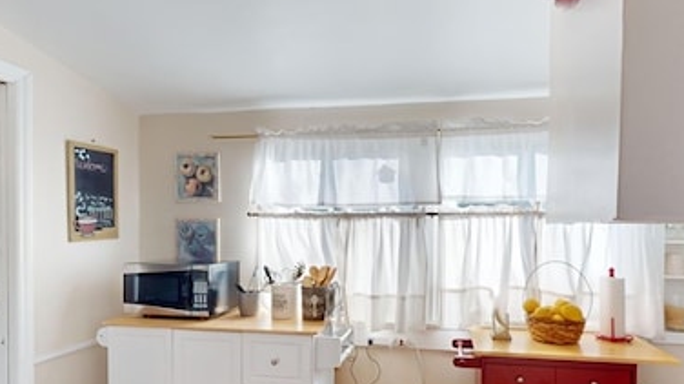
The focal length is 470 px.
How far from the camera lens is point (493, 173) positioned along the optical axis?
242 cm

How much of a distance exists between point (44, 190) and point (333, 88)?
1442mm

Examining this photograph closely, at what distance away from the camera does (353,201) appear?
2561mm

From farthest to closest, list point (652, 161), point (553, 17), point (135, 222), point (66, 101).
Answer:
point (135, 222)
point (66, 101)
point (553, 17)
point (652, 161)

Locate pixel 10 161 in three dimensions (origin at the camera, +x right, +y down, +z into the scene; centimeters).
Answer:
(-142, -12, 212)

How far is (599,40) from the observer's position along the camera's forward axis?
17.8 inches

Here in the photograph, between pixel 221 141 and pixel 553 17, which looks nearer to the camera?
pixel 553 17

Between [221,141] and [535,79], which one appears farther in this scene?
[221,141]

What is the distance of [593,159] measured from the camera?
45 cm

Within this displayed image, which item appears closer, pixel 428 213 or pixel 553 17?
pixel 553 17

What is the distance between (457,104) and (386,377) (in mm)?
1522

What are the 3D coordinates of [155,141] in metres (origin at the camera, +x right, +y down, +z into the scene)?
(-1.10, -0.29, 2.90)

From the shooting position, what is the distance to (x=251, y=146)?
276 centimetres

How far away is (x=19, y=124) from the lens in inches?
84.3

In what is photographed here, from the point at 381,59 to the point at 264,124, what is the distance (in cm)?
87

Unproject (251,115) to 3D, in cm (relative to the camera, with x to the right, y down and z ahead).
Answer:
(-51, -42, 278)

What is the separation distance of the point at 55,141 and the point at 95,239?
0.52 meters

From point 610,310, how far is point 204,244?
7.12ft

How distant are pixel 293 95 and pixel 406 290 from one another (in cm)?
120

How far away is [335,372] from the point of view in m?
2.51

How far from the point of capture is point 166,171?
287 centimetres

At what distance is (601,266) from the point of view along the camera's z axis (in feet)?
7.46

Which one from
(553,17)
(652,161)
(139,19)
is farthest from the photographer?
(139,19)
